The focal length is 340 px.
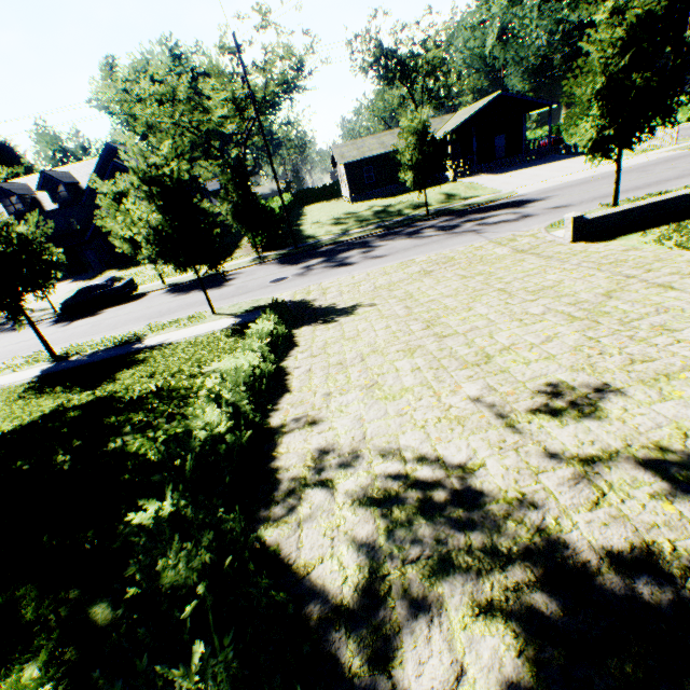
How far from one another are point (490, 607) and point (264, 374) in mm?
5116

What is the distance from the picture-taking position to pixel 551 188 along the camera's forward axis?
22.6 metres

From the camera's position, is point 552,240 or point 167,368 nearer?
point 167,368

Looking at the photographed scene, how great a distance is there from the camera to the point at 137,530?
3178 mm

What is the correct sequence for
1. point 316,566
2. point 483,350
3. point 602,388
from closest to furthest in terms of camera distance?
point 316,566
point 602,388
point 483,350

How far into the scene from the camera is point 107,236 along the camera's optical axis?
1433 inches

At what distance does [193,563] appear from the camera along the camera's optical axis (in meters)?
2.71

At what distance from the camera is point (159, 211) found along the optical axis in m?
11.5

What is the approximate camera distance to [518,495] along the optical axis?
3139 millimetres

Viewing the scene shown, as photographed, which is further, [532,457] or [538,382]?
[538,382]

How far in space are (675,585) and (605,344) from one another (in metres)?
3.72

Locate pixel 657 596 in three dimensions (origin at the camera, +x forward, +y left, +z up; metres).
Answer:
(2.28, -2.06, -1.66)

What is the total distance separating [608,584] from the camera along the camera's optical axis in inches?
94.3

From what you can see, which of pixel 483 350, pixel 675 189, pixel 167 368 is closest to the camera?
pixel 483 350

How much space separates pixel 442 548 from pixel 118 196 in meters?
27.2

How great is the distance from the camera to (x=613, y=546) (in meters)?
2.60

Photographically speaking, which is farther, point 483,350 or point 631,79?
point 631,79

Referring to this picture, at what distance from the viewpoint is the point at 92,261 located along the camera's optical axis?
3972 cm

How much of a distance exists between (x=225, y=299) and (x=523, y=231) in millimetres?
13851

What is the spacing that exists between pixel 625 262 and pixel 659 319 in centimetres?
394

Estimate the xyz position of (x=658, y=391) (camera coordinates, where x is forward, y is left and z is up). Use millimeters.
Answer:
(3951, -3587, -537)

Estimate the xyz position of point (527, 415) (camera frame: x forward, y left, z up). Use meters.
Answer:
(4.12, -2.18, -0.84)

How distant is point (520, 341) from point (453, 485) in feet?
11.6
